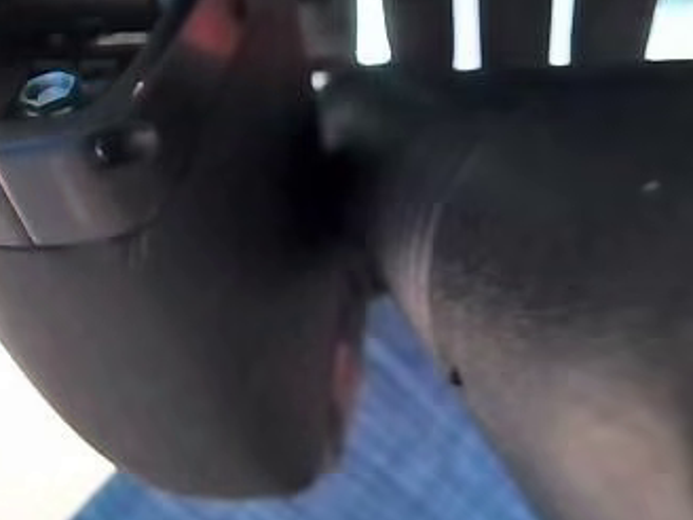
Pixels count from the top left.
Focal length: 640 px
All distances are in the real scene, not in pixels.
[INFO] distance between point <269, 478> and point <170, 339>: 1.0 in.
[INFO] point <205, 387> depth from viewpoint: 2.8 in.
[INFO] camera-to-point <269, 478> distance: 3.2 in.
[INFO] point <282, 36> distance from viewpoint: 2.6 in.
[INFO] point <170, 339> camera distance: 2.6 in.
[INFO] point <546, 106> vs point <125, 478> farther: Point <125, 478>.
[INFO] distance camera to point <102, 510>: 5.0 in.
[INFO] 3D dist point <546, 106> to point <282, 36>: 1.1 in.
